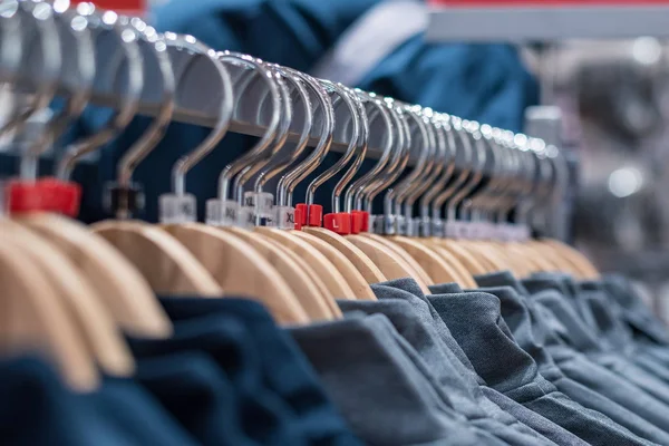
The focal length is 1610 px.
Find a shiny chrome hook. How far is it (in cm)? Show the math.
Pixel: (161, 116)
Opposite edges: (127, 216), (161, 36)
Span in the image = √((161 − 127)² + (216 − 36)²) = 183 px
Physical span ≈ 10.0 cm
Distance from the camera = focal length × physical span / span in the image = 1610 × 10.0 / 183 = 88.0 cm
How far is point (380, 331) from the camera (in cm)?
87.3
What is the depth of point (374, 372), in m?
0.855
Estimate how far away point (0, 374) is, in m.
0.667
